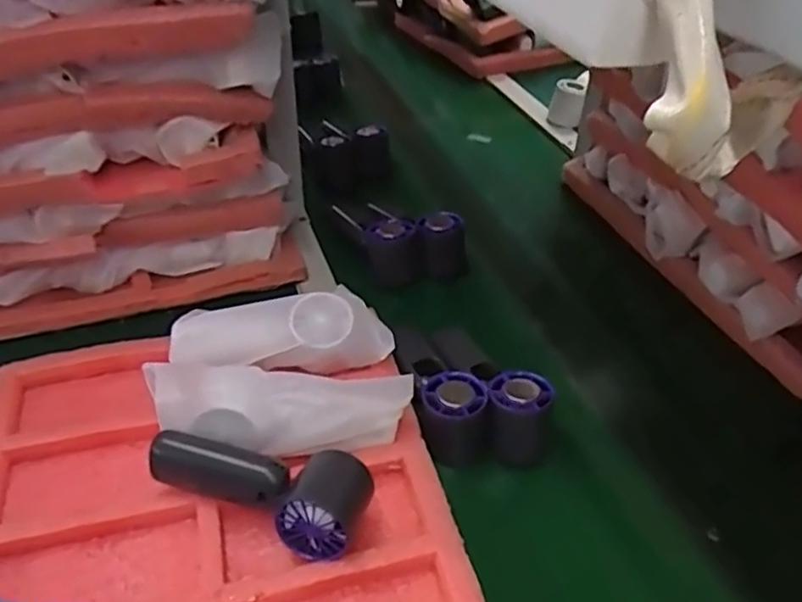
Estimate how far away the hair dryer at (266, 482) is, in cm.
48.0
